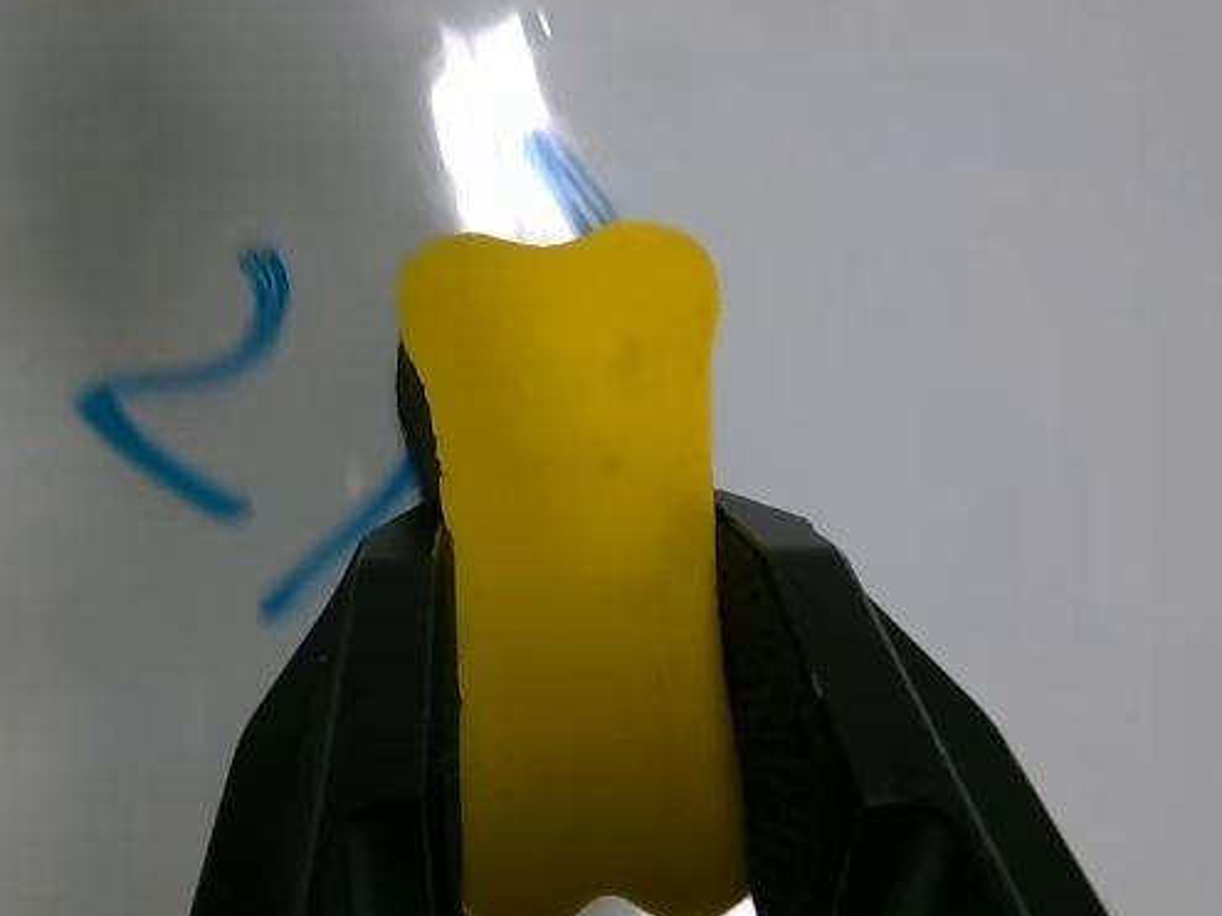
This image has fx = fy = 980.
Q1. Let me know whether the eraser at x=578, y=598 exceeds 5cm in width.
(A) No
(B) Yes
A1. (A) No

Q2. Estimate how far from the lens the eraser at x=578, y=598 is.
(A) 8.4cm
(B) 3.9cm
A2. (A) 8.4cm

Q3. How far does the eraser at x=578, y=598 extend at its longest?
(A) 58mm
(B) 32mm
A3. (A) 58mm

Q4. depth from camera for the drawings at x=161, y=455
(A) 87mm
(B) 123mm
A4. (B) 123mm

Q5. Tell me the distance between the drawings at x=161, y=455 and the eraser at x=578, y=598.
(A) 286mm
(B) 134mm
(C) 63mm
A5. (C) 63mm

